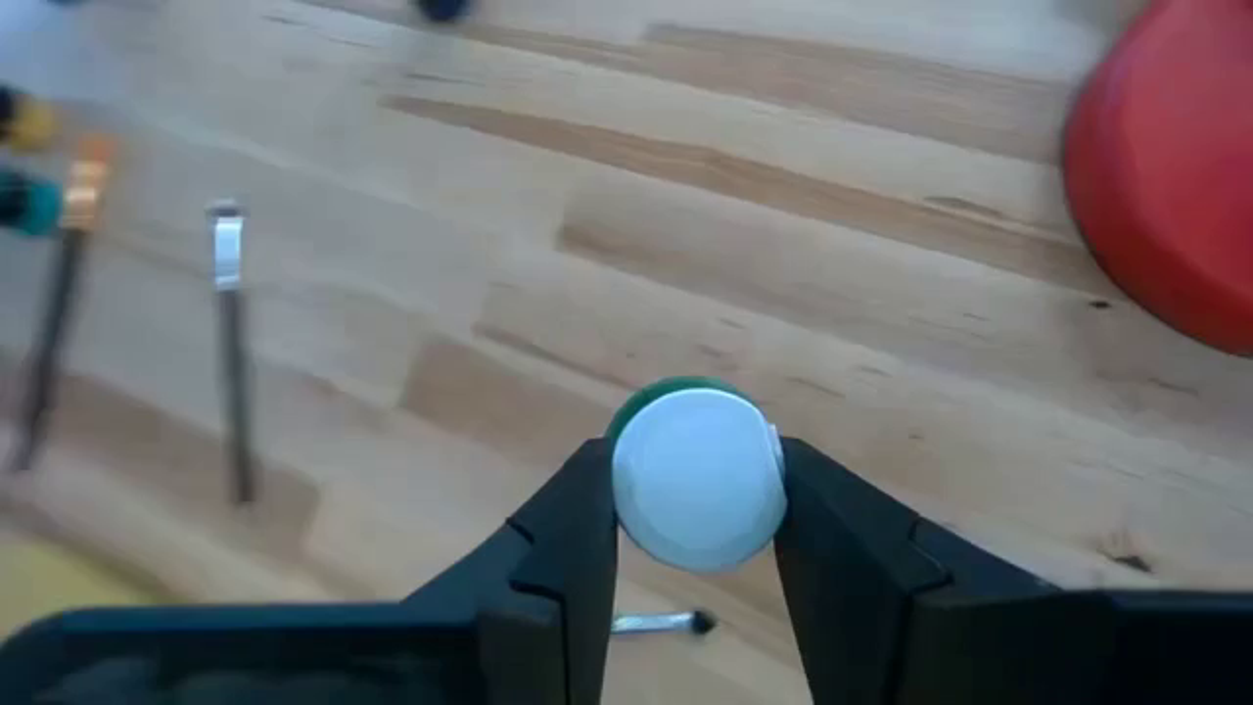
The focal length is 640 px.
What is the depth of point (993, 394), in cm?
23.6
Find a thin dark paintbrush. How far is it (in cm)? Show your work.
Location: (224, 212)
Opposite edges: (227, 202), (240, 503)
Apparent span = sqrt((240 - 227)^2 + (503 - 202)^2) = 301 px
True span: about 15.7 cm
Distance = focal length * true span / apparent span = 640 * 15.7 / 301 = 33.4 cm
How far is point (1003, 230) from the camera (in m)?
0.245
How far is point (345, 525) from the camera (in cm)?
28.5
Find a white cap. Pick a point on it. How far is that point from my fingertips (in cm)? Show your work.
Where the fingertips would meet: at (700, 461), depth: about 10.9 cm
White cap: at (697, 453), depth: about 9.5 cm
Ahead = object depth - fingertip depth = 9.5 - 10.9 = -1.4 cm
Right of the fingertips: about -0.2 cm
Down from the fingertips: about -0.4 cm
Total distance = sqrt(ahead^2 + right^2 + down^2) = sqrt((-1.4)^2 + (-0.2)^2 + (-0.4)^2) = 1.5 cm
